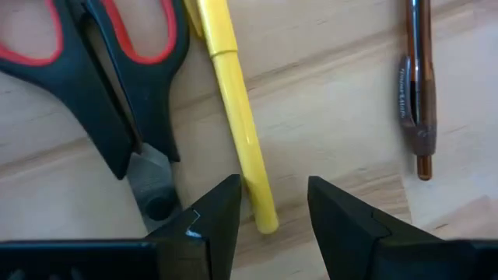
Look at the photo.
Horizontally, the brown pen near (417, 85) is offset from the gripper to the right.
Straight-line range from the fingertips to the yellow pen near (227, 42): 0.061 m.
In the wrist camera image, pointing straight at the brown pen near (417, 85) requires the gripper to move up.
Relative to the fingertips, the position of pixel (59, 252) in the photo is lower.
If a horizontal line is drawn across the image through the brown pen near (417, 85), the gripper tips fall below it.
